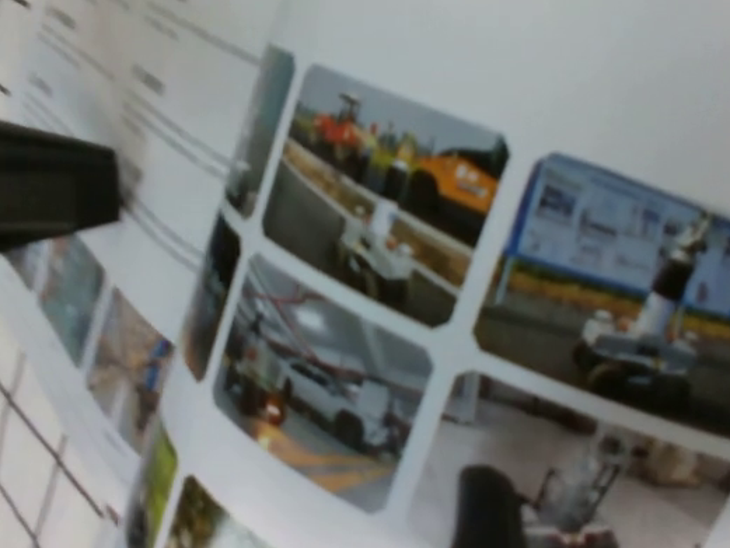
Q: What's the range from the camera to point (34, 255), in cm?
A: about 34.7 centimeters
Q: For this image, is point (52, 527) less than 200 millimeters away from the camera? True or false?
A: false
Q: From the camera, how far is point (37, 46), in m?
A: about 0.372 meters
